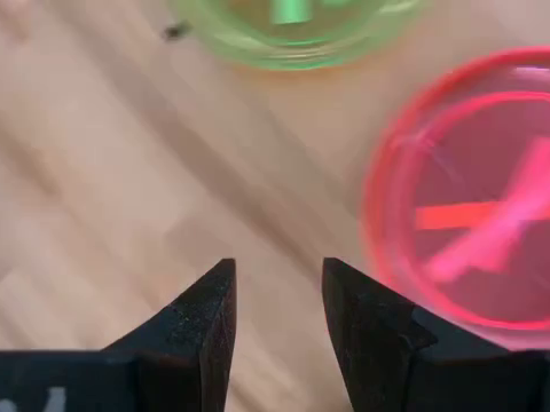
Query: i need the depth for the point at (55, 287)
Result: 36 cm
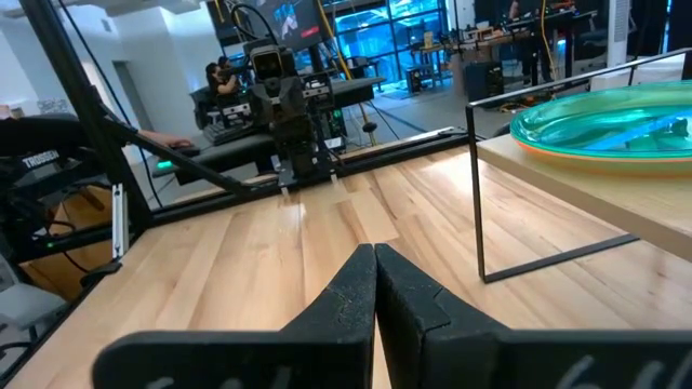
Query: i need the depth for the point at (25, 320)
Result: 80 cm
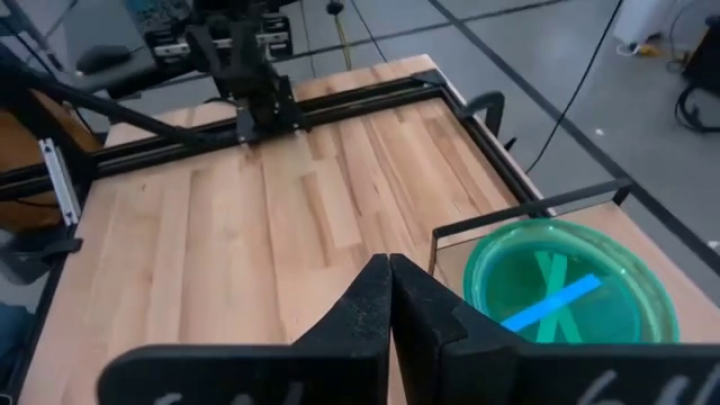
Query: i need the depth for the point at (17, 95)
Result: 56 cm
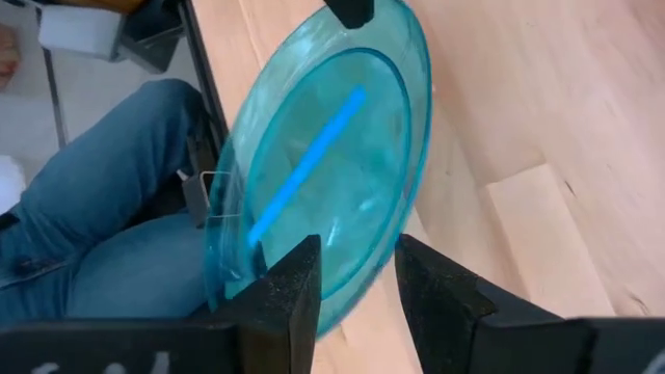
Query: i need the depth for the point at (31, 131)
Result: 199 cm
